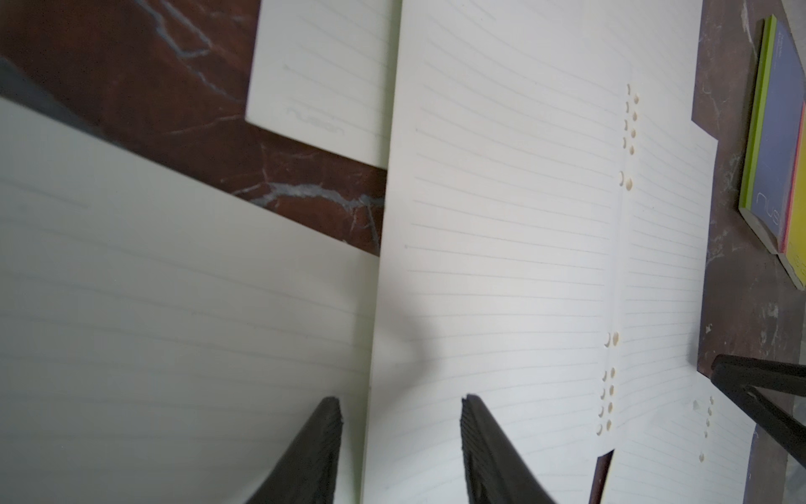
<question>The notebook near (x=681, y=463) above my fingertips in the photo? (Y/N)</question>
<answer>N</answer>
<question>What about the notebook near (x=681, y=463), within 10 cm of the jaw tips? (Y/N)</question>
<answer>N</answer>
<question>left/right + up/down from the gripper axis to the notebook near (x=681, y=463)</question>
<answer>23.1 cm to the right / 16.2 cm down</answer>
